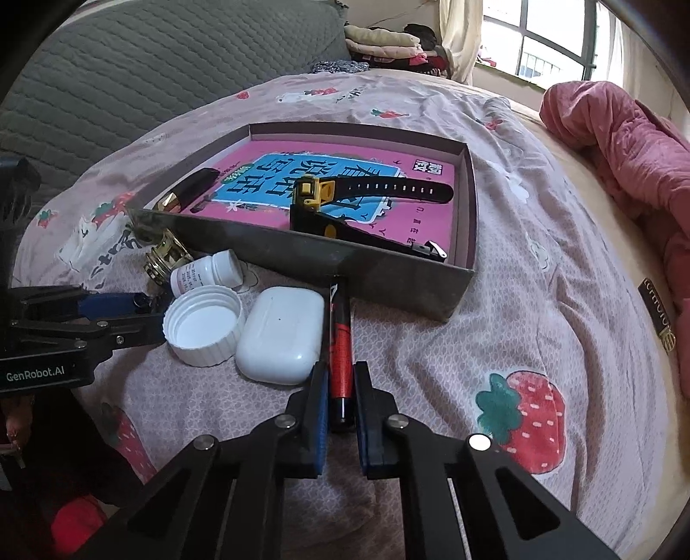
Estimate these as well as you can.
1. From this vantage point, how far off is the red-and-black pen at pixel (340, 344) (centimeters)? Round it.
12 centimeters
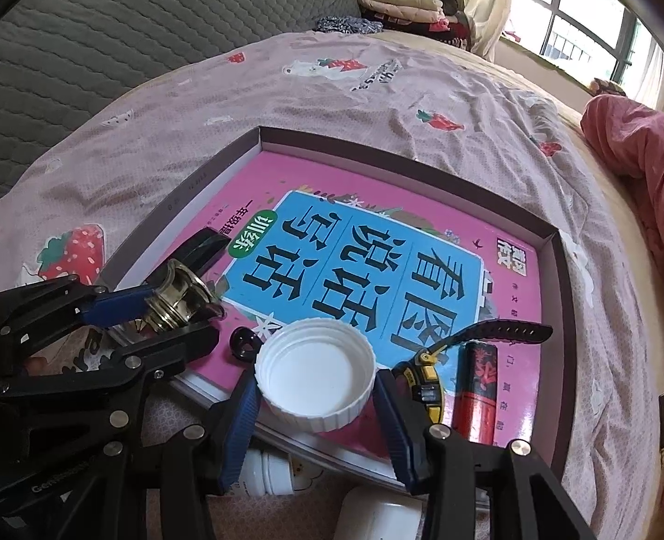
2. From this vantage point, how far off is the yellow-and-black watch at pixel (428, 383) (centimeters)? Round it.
11 centimeters
